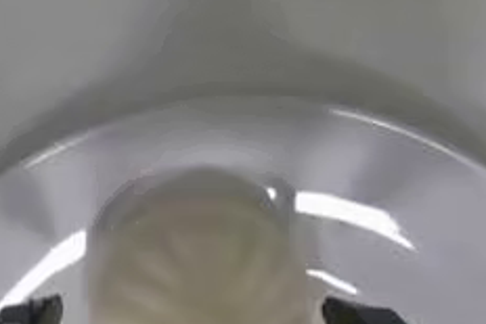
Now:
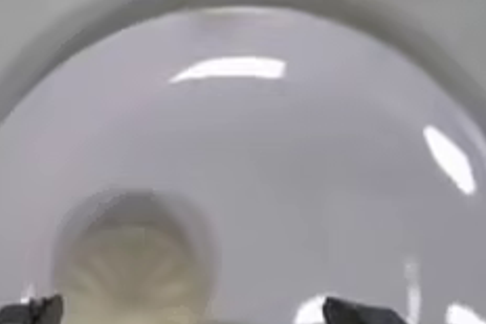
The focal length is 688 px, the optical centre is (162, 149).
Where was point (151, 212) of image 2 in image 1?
out of view
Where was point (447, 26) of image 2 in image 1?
out of view
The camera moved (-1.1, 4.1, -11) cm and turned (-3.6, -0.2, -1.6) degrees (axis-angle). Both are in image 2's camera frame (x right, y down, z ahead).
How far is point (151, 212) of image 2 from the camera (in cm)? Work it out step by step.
Match in image 1: out of view, so can't triangulate
Depth by eye ≈ 37.9 cm
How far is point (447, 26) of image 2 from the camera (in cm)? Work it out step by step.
Match in image 1: out of view, so can't triangulate
Depth by eye ≈ 38.2 cm
